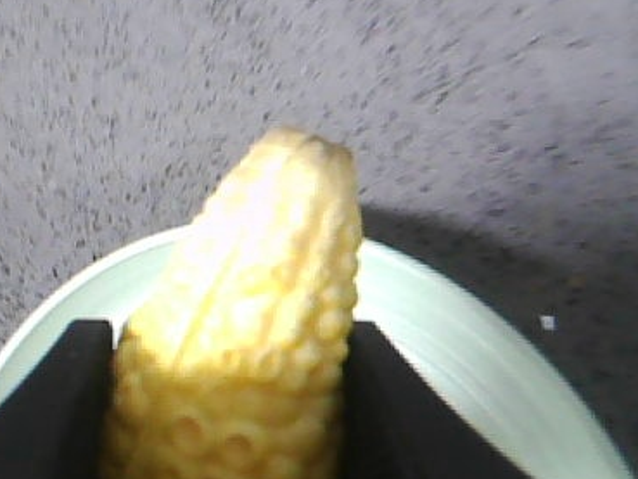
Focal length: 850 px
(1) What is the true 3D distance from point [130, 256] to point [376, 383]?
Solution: About 148 mm
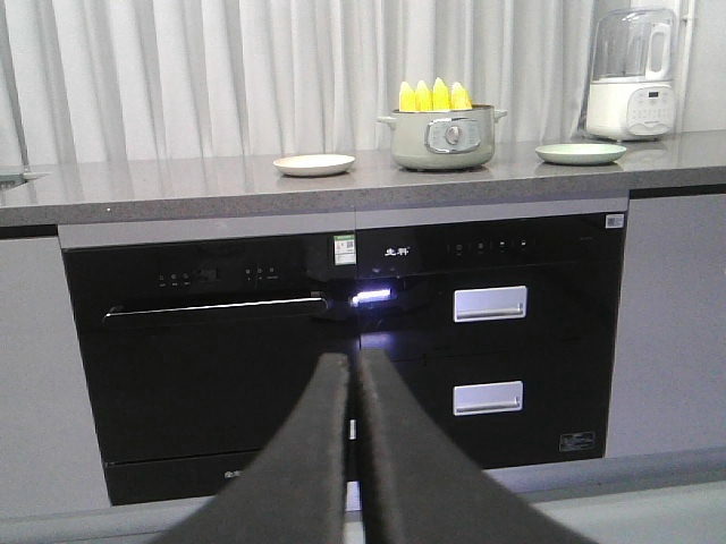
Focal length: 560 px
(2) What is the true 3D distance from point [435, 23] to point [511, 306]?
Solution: About 910 mm
